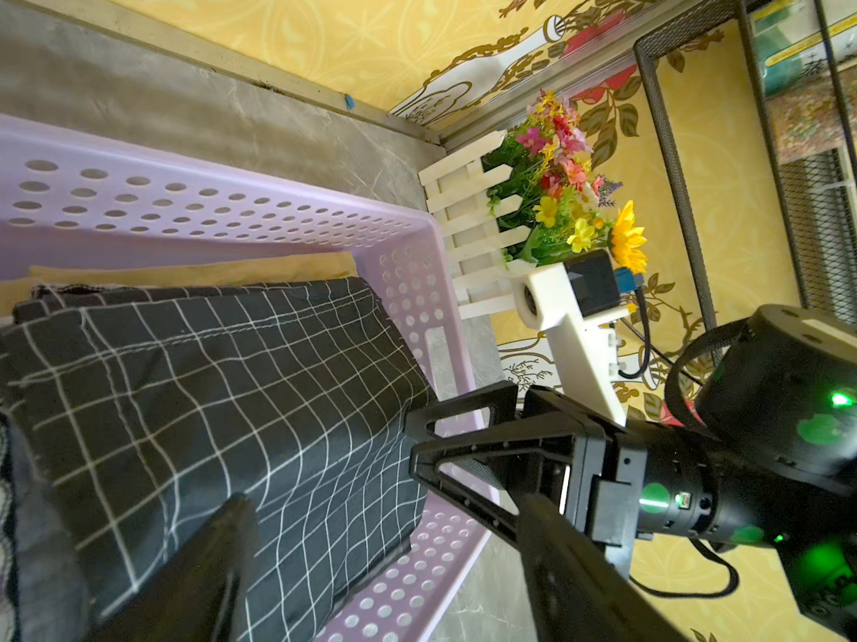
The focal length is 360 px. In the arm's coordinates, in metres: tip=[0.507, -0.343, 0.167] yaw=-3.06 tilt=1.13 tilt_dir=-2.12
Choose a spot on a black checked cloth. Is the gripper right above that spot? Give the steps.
Black checked cloth: at (177, 397)
Where the gripper would land: (144, 483)
Gap right in the picture ≈ -0.020 m (measured in the arm's xy plane; from this camera angle, the point appears right of the landing spot)
Gap up in the picture ≈ 0.034 m
Picture right, in the arm's axes = (cos(yaw), sin(yaw)) = (cos(-3.06), sin(-3.06)) = (-0.997, -0.082)
Picture up, in the arm's axes = (-sin(yaw), cos(yaw)) = (0.082, -0.997)
Move = gap right × picture right + gap up × picture up = -0.020 × (-0.997, -0.082) + 0.034 × (0.082, -0.997) = (0.023, -0.032) m
New position = tip + move = (0.507, -0.343) + (0.023, -0.032) = (0.530, -0.375) m
Length of the move = √(0.023² + (-0.032)²) = 0.039 m
Lined up (within 0.02 m)? 0.039 ≥ 0.02, so no
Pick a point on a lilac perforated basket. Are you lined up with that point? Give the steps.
Lilac perforated basket: at (9, 192)
Where the gripper would land: (144, 483)
Gap right in the picture ≈ -0.083 m
Gap up in the picture ≈ 0.099 m
Picture right, in the arm's axes = (cos(yaw), sin(yaw)) = (cos(-3.06), sin(-3.06)) = (-0.997, -0.082)
Picture up, in the arm's axes = (-sin(yaw), cos(yaw)) = (0.082, -0.997)
Move = gap right × picture right + gap up × picture up = -0.083 × (-0.997, -0.082) + 0.099 × (0.082, -0.997) = (0.091, -0.092) m
New position = tip + move = (0.507, -0.343) + (0.091, -0.092) = (0.598, -0.435) m
Length of the move = √(0.091² + (-0.092)²) = 0.129 m
Lined up (within 0.02 m)? 0.129 ≥ 0.02, so no
